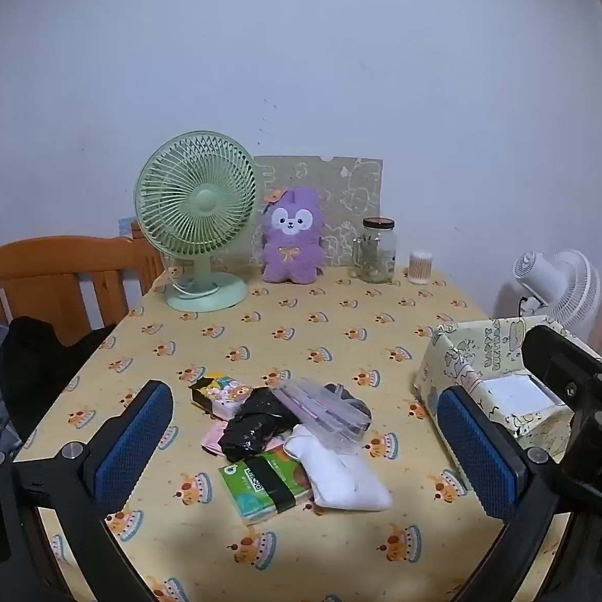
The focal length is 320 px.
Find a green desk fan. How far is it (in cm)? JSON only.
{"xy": [195, 193], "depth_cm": 45.9}
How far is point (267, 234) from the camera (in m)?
0.718
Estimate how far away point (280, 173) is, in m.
0.732
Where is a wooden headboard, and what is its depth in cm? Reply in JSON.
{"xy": [37, 272], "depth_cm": 73.6}
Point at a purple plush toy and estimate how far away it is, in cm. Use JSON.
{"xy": [293, 221], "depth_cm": 69.5}
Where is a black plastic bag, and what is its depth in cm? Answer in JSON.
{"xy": [261, 417], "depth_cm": 28.4}
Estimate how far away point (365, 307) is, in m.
0.604
